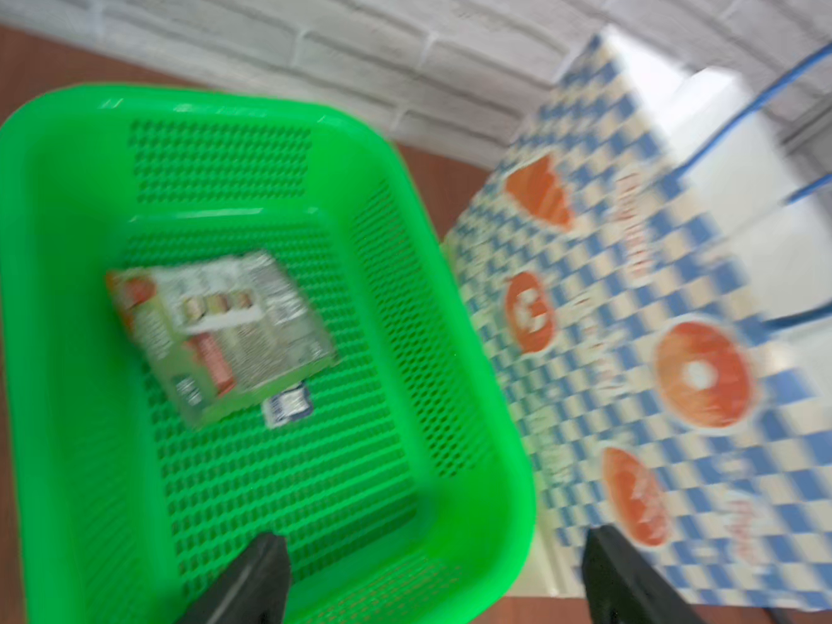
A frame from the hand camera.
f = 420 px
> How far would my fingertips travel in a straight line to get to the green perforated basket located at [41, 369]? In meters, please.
0.227
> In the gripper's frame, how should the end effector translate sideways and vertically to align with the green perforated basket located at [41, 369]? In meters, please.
left 0.196 / down 0.034
